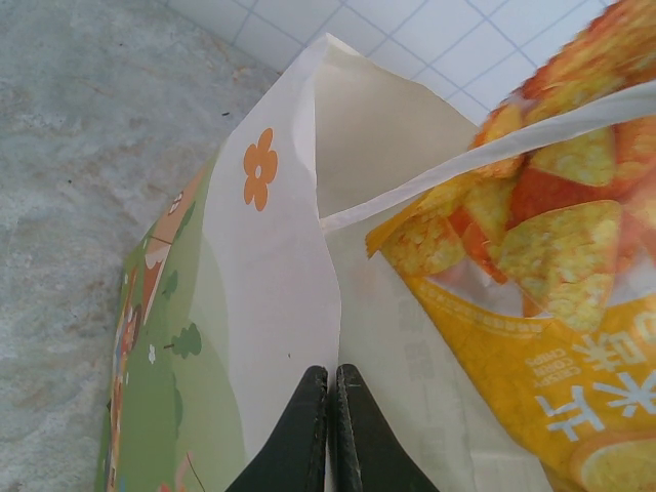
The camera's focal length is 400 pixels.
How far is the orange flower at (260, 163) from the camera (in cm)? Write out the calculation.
True span ≈ 2.6 cm
Endpoints: (260, 135), (260, 210)
Span in pixels = 210 − 135 = 75 px
Depth = focal length × true span ÷ span in pixels = 400 × 2.6 ÷ 75 = 13.9 cm
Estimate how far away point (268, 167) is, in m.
0.13
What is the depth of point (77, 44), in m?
0.35
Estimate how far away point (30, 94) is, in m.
0.32
